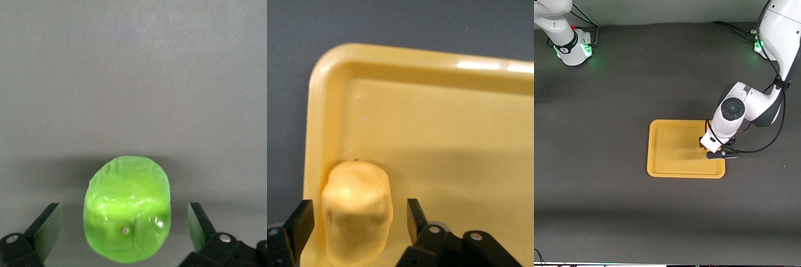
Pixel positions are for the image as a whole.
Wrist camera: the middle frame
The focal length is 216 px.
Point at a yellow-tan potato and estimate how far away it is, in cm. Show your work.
Pixel: (356, 211)
Edge pixels: (321, 213), (393, 213)
Apparent size = 393 - 321 = 72 px
True size: about 5.9 cm
Distance = focal length * true size / apparent size = 216 * 5.9 / 72 = 17.7 cm
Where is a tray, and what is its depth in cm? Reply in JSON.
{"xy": [444, 139], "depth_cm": 21.5}
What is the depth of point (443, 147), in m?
0.216
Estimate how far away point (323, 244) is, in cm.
19.9
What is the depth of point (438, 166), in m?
0.218
